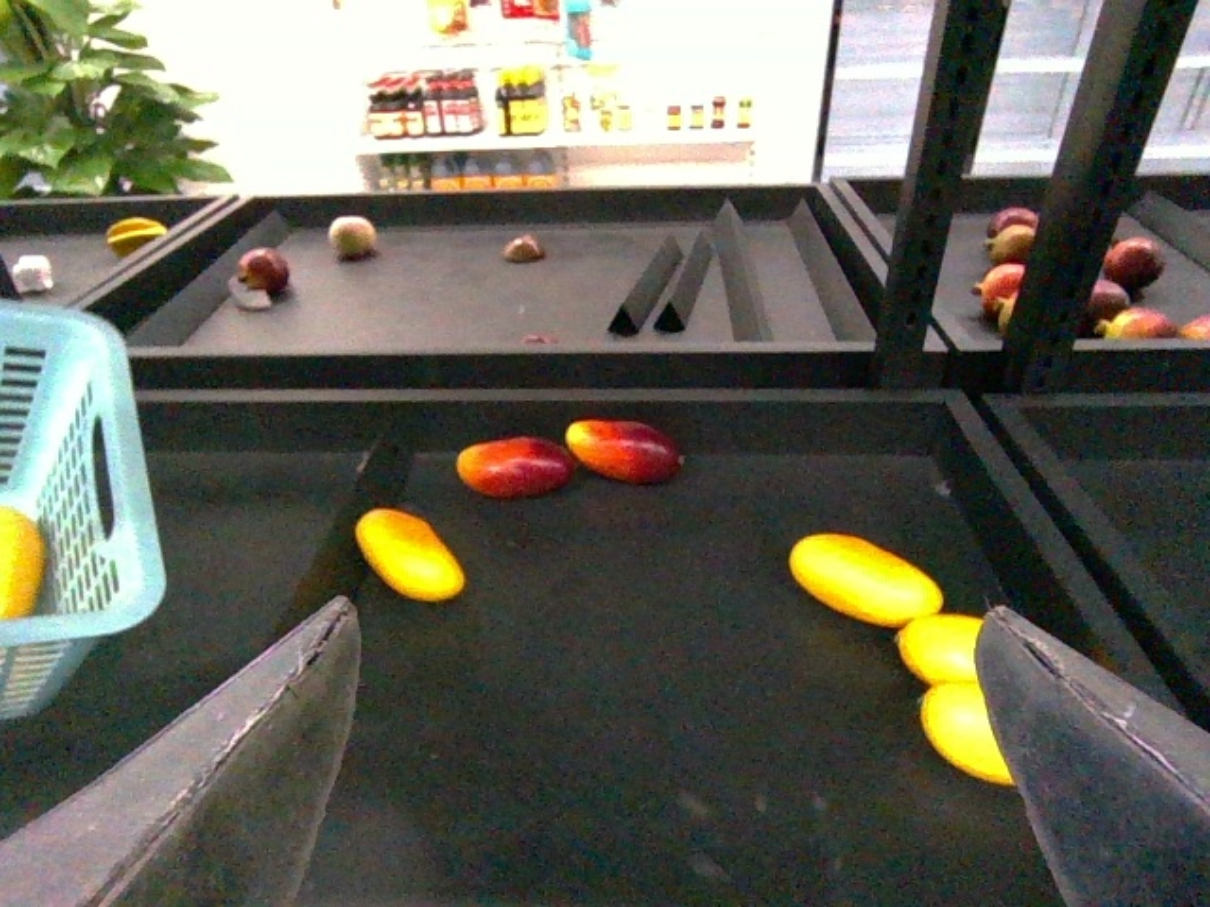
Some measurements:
[INFO] true width of the yellow mango at (863, 581): 2.4 inches
[INFO] farther one between the yellow mango at (863, 581) and the small roundish yellow lemon at (955, 718): The yellow mango
[INFO] true length of the yellow mango at (863, 581): 4.6 inches
